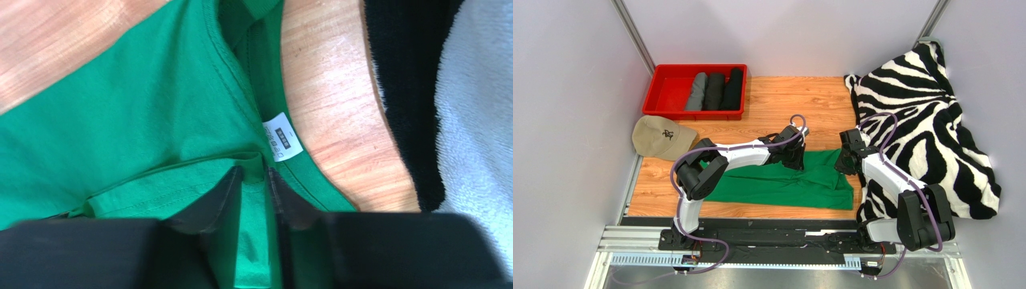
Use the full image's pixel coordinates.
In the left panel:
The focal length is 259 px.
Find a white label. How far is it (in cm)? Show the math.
Location: (283, 138)
Opposite edges: (269, 143), (294, 131)
Size in the image = √((294 - 269)² + (143 - 131)²) = 28 px
Actual size ≈ 1.7 cm
Distance from the camera = focal length · actual size / size in the image = 259 · 1.7 / 28 = 15.7 cm
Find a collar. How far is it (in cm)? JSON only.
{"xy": [231, 69], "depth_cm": 13.4}
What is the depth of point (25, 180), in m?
0.208
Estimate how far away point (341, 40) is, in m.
0.139
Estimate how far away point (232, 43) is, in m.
0.141
